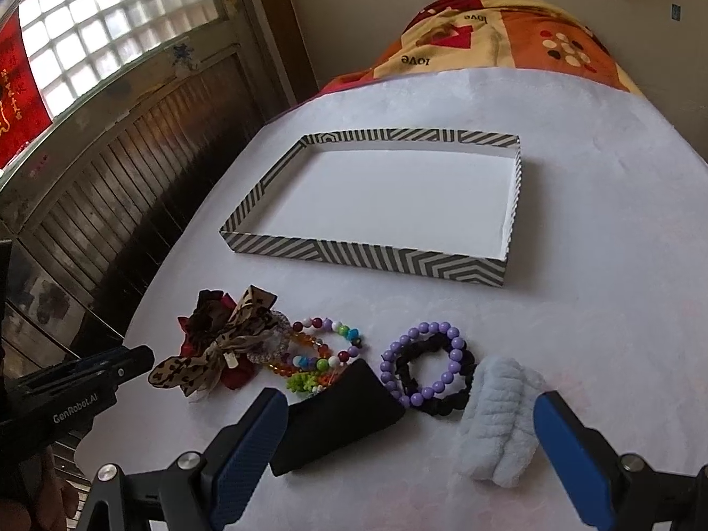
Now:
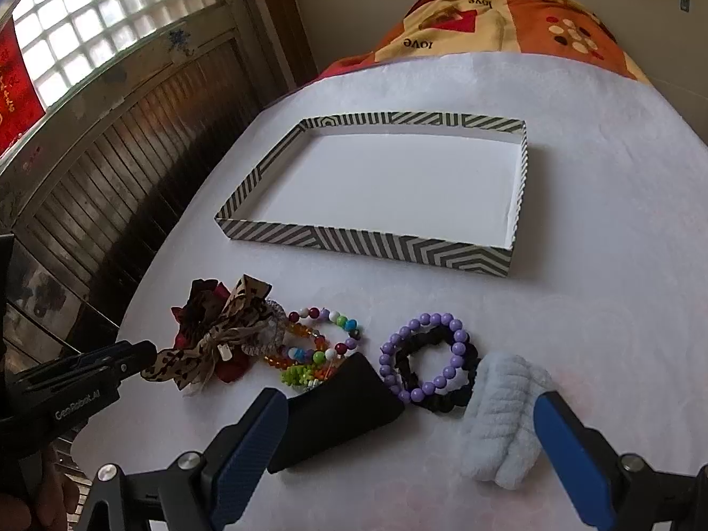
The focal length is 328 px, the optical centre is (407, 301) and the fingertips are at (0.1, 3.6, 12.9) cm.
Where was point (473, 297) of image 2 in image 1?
[470, 306]
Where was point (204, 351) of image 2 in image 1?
[211, 358]
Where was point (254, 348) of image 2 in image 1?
[259, 356]
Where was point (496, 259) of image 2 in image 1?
[491, 270]
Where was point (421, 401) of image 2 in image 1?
[421, 405]
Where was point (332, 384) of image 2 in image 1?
[336, 390]
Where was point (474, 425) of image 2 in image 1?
[471, 426]
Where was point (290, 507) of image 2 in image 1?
[295, 508]
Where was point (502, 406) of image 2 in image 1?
[497, 407]
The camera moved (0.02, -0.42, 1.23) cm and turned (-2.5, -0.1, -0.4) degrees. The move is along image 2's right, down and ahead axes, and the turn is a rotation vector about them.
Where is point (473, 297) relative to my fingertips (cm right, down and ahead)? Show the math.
In image 1: (470, 306)
Lens distortion: small
Without the rotation = (470, 306) rotated by (2.5, 0.1, 0.4) degrees = (471, 292)
Parallax in y = 292 - 297 = -5 px, too small to triangulate
Depth by eye ≈ 26.5 cm
Right of the camera = (x - centre x) × depth / focal length = (473 - 407) × 26.5 / 328 = 5.3 cm
Down from the camera = (y - centre y) × depth / focal length = (297 - 301) × 26.5 / 328 = -0.3 cm
From the fingertips = (right, down, depth) - fingertips = (5.3, -0.3, 26.5) - (0.1, 3.6, 12.9) = (5.2, -3.9, 13.6) cm
Between the fingers? no
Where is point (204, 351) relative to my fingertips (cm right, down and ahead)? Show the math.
In image 1: (211, 358)
Lens distortion: too large to triangulate
Depth by eye ≈ 23.8 cm
Right of the camera ≈ -17.3 cm
Down from the camera ≈ 4.2 cm
From the fingertips = (right, down, depth) - fingertips = (-17.3, 4.2, 23.8) - (0.1, 3.6, 12.9) = (-17.4, 0.6, 10.9) cm
Between the fingers? no
